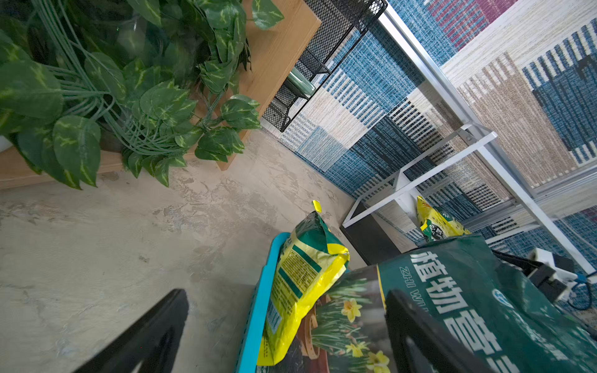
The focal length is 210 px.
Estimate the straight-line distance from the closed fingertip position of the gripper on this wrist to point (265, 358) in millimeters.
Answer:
166

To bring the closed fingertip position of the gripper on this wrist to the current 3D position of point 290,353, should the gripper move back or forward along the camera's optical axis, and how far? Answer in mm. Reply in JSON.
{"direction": "forward", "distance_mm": 124}

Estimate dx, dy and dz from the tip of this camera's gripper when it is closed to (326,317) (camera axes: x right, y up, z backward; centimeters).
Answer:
(4.2, -9.4, -14.1)

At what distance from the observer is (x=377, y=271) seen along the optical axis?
0.27m

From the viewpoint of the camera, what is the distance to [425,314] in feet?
0.25

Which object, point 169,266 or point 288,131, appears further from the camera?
point 288,131

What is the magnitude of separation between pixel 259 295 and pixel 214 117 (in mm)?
209

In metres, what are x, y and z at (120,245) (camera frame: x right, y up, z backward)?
(-0.210, -0.075, -0.261)

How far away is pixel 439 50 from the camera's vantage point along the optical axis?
0.49 metres

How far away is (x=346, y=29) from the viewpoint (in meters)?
0.48

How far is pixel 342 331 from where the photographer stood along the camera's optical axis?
0.22 meters

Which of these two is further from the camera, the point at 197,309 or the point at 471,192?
the point at 471,192

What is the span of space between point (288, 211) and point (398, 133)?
40.4cm

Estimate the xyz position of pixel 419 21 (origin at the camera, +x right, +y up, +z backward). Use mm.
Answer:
(285, 327, -456)

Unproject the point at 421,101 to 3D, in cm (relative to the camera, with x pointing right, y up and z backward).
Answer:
(35.6, 20.1, -56.0)

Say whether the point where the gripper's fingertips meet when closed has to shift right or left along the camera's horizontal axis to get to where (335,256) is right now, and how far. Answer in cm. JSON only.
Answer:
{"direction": "right", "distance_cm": 4.8}

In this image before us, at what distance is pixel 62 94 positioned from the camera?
0.464 feet

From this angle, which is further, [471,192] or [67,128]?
[471,192]

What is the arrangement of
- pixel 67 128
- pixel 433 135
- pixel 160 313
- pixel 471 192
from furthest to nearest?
1. pixel 471 192
2. pixel 433 135
3. pixel 67 128
4. pixel 160 313

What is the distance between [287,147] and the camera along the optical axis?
0.69 m

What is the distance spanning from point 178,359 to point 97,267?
13.4 cm

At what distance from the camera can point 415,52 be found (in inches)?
18.53

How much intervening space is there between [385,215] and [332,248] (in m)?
0.67

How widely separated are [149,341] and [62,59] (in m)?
0.19

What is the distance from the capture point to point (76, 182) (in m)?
0.16

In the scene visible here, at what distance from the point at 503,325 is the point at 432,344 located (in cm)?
18.8

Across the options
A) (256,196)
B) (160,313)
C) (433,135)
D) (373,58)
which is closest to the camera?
(160,313)
